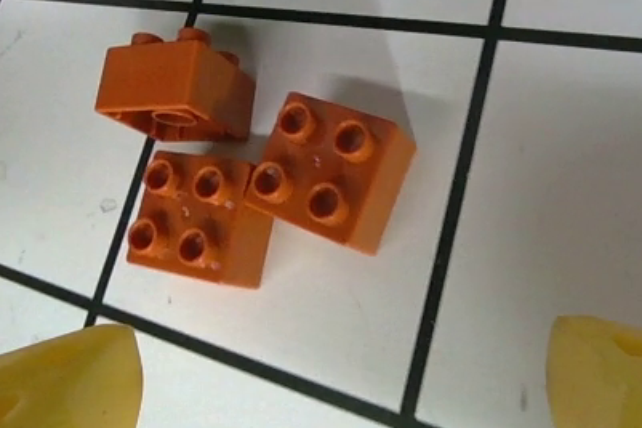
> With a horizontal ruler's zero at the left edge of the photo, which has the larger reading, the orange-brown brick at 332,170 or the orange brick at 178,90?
The orange-brown brick.
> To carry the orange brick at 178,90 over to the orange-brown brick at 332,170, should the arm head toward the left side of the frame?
No.
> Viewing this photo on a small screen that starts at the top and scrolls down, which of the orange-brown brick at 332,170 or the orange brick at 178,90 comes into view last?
The orange-brown brick.
